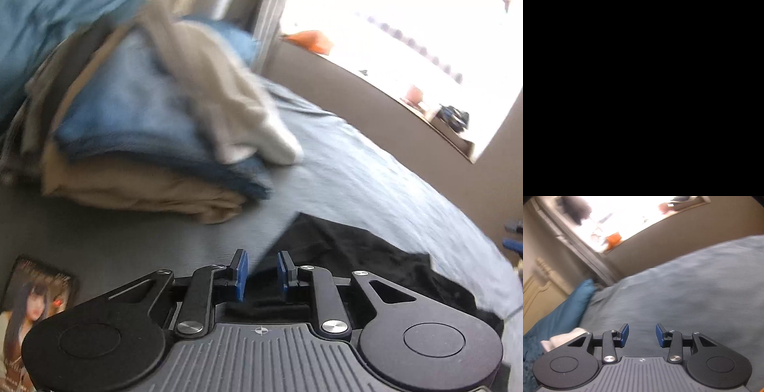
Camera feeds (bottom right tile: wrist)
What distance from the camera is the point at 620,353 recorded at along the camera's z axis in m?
0.313

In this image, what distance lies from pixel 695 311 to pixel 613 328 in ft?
1.014

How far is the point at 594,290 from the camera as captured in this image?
89.0cm

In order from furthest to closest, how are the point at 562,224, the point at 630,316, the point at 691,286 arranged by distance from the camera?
1. the point at 562,224
2. the point at 630,316
3. the point at 691,286

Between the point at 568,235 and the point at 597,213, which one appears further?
the point at 597,213

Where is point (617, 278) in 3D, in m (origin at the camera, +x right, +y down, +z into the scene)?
(-0.327, -0.277, 1.362)

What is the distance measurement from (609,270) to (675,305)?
3.836 ft

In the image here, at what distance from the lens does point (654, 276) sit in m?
0.478

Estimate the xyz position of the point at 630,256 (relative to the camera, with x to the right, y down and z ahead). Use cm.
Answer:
(-15.1, -51.0, 122.5)

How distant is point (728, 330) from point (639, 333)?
0.243 meters

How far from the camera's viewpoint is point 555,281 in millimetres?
953

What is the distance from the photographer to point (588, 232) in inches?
48.88

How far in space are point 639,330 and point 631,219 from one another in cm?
161.3

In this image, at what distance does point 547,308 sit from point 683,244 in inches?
60.93

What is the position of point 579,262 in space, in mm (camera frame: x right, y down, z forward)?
(-795, -478, 1192)

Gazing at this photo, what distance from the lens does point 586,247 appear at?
1.110m

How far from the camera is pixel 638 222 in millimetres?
1292

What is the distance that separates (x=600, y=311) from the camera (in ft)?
1.969

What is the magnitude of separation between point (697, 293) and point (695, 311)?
6.0 cm

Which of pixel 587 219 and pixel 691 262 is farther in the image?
pixel 587 219

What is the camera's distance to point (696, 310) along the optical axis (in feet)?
0.854

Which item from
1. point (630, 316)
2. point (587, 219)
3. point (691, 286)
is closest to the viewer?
point (691, 286)
